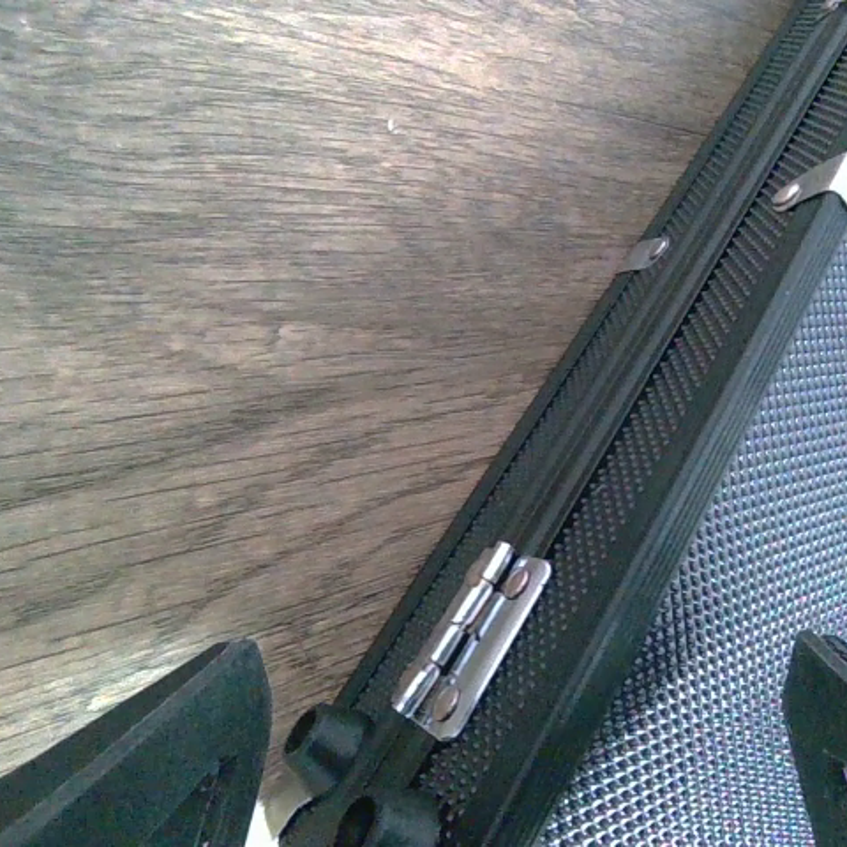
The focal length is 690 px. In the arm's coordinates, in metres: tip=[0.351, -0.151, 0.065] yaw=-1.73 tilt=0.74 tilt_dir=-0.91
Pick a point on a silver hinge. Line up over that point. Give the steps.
Silver hinge: at (472, 636)
Spot straight below the gripper: (514, 675)
Offset right in the image ≈ -0.001 m
Offset up in the image ≈ 0.004 m
Image right, in the arm's axes = (cos(yaw), sin(yaw)) = (cos(-1.73), sin(-1.73)) = (-0.159, -0.987)
Image up, in the arm's axes = (-sin(yaw), cos(yaw)) = (0.987, -0.159)
Move = offset right × image right + offset up × image up = -0.001 × (-0.159, -0.987) + 0.004 × (0.987, -0.159) = (0.004, 0.000) m
Goal = tip + move = (0.351, -0.151) + (0.004, 0.000) = (0.355, -0.151) m
Distance to move = √(0.004² + 0.000²) = 0.004 m
Lined up to begin with (within 0.02 m)? 0.004 < 0.02, so yes
